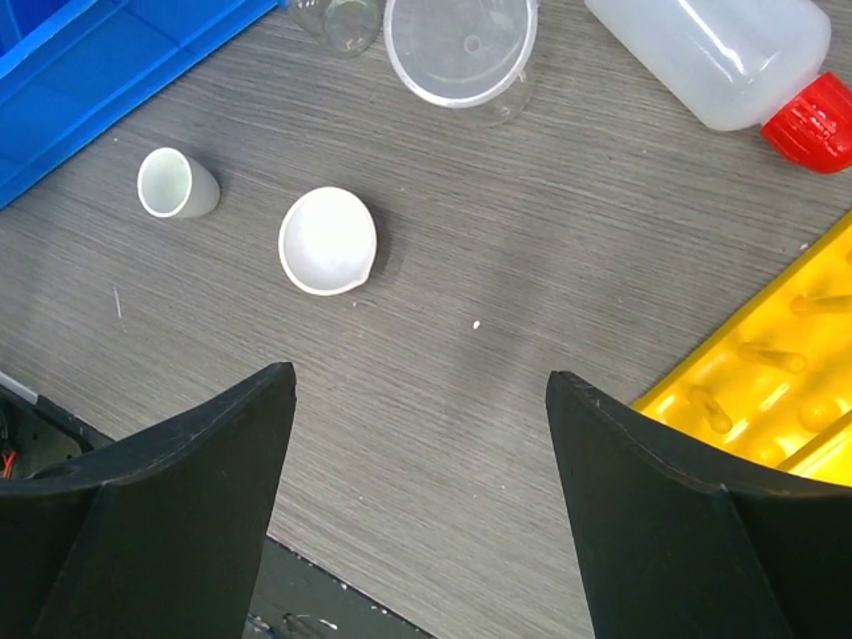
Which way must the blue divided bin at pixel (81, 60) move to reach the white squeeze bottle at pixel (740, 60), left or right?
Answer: right
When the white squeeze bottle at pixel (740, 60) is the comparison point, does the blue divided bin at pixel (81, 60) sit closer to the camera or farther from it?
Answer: farther
